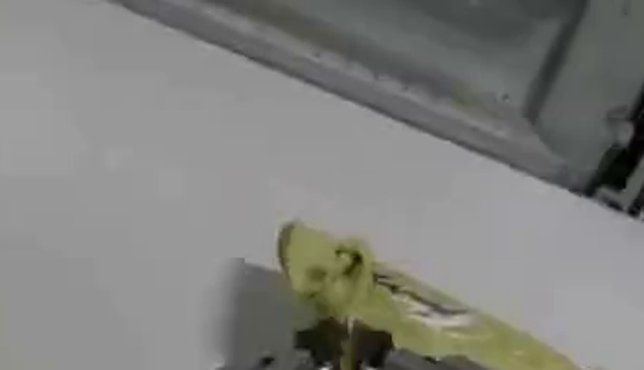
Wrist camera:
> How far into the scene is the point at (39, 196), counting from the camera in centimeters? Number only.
26.6
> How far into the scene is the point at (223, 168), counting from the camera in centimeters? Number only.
36.9
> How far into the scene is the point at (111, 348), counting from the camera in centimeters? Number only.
20.1
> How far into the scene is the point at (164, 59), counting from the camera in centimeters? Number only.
52.3
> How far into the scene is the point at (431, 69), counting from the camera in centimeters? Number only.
140.3
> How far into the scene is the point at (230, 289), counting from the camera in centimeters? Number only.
25.7
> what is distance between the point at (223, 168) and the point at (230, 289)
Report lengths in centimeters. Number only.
12.6
